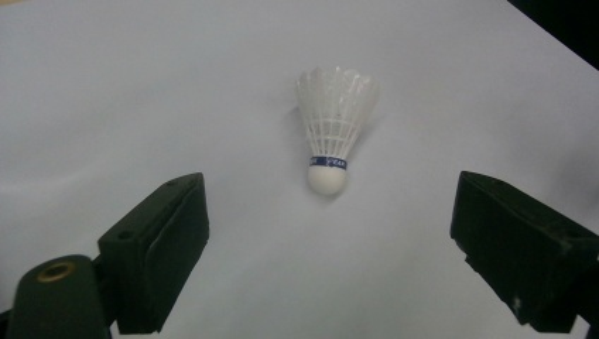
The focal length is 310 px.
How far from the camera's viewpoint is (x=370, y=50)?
0.982 feet

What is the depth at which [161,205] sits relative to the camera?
7.7 centimetres

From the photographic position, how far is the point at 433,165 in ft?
0.83

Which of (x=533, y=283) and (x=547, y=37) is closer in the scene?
(x=533, y=283)

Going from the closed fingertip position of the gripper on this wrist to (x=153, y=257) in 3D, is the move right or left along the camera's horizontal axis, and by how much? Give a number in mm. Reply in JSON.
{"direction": "left", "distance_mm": 43}

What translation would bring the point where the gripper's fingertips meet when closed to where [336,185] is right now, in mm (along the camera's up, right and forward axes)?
(-5, 15, 91)

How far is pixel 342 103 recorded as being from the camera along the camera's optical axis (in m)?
0.20

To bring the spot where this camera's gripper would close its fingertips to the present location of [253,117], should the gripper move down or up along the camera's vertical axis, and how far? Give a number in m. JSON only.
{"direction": "up", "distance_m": 0.046}

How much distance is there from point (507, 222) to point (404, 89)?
0.770 feet

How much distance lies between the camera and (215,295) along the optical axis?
0.17 m

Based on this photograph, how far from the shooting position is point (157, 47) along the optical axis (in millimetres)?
244

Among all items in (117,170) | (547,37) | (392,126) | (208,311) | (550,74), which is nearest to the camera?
(208,311)

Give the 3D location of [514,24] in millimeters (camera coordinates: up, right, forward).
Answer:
(180, 271, 379)

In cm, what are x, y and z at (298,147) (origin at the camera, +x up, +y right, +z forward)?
(1.6, 0.0, 23.1)

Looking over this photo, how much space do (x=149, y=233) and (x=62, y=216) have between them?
150 mm

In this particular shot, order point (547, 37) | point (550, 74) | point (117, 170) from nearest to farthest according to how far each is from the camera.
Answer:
point (117, 170), point (550, 74), point (547, 37)

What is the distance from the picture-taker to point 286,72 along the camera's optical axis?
0.26 meters

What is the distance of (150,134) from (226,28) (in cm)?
12.3

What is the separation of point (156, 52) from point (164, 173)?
10.7 centimetres

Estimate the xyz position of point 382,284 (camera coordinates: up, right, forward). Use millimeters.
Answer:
(-76, 55, 199)

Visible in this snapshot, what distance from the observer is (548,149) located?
11.48 inches

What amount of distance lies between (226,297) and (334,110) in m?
0.13

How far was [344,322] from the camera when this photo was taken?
0.602 feet

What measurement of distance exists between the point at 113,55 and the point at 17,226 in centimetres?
13.5

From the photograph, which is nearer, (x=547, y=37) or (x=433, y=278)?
(x=433, y=278)

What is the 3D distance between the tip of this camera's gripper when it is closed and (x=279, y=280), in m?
0.10
